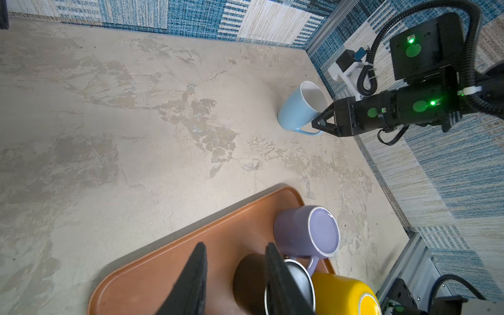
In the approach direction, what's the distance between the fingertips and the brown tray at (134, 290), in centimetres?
I'd say 7 cm.

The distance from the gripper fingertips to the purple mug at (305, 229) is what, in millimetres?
The fingertips are 230 mm from the purple mug at (305, 229).

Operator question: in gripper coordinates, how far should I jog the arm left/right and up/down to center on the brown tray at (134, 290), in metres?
To center the brown tray at (134, 290) on the tool axis, the gripper moves 0.14 m to the left and 0.17 m down.

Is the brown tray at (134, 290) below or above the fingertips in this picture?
In the picture, the brown tray at (134, 290) is below the fingertips.

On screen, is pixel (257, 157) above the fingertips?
Yes.

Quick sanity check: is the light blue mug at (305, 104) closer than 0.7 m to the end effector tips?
yes

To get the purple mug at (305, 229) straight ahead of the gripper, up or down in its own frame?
In the tool frame, the vertical direction toward the purple mug at (305, 229) is down.

